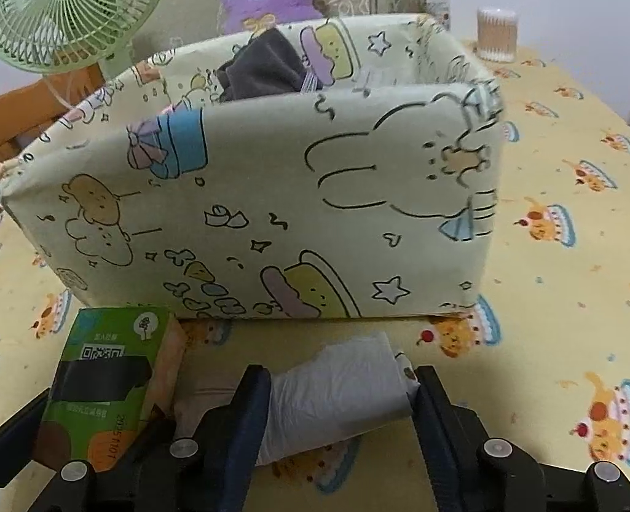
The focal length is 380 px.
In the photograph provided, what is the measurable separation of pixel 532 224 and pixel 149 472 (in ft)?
0.672

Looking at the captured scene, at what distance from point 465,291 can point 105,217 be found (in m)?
0.137

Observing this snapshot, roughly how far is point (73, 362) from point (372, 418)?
4.55 inches

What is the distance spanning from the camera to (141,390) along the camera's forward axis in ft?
0.373

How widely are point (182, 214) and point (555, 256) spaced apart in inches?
6.78

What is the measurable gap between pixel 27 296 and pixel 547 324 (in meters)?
0.322

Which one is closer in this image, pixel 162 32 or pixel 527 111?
pixel 527 111

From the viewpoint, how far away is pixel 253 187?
0.113 m

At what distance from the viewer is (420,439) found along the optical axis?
0.094m

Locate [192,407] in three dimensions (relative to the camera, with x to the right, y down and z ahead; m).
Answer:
(-0.045, 0.053, 0.122)

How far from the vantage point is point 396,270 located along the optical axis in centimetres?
13.0

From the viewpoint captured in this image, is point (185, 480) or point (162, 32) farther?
point (162, 32)

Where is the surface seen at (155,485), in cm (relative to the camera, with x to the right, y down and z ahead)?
(-3.3, 4.6, 6.2)

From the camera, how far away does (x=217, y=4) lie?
48.9cm

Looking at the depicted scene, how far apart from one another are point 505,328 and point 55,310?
25.6cm

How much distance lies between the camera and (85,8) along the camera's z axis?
26.2cm

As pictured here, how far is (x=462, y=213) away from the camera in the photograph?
109mm

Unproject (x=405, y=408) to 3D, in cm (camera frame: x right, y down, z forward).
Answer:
(2.6, 4.4, 10.1)

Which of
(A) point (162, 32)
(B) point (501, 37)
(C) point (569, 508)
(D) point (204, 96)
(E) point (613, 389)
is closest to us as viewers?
(C) point (569, 508)

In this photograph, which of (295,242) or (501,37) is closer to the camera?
(295,242)

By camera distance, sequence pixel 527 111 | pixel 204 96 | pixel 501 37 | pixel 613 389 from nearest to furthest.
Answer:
1. pixel 613 389
2. pixel 204 96
3. pixel 527 111
4. pixel 501 37

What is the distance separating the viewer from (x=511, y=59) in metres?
0.407

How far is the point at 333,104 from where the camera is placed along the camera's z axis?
3.57 inches
